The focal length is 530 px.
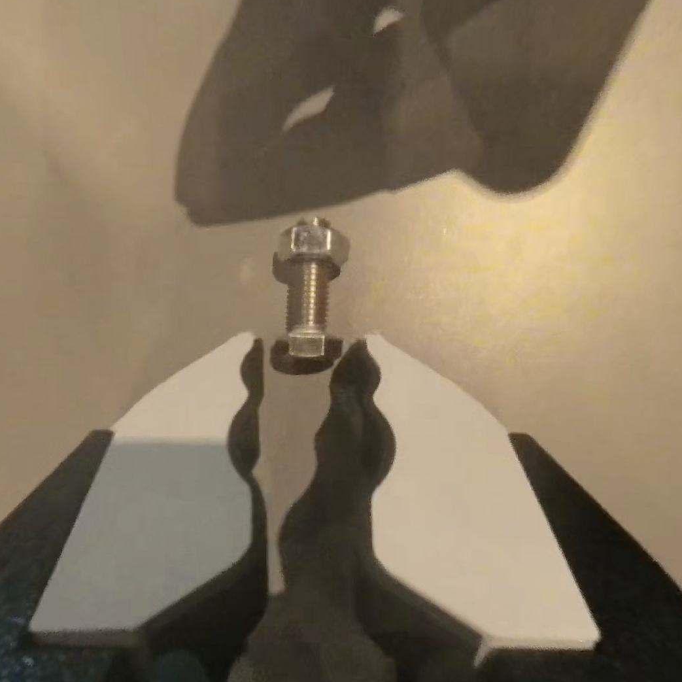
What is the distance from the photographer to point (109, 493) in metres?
0.078

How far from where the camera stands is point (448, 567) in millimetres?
70

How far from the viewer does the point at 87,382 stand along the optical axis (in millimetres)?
150

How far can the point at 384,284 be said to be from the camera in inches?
5.97

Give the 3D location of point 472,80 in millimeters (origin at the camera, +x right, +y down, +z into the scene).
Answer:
(36, -72, 156)

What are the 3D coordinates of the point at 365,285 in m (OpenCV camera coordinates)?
(0.006, -0.015, 0.152)

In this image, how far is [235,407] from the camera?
99 millimetres

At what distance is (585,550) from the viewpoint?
74mm

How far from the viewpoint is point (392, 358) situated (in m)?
0.118

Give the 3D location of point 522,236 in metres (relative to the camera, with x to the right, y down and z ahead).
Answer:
(0.049, -0.028, 0.152)

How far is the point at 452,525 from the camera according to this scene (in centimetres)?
7.6

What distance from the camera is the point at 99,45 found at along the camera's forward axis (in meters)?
0.157
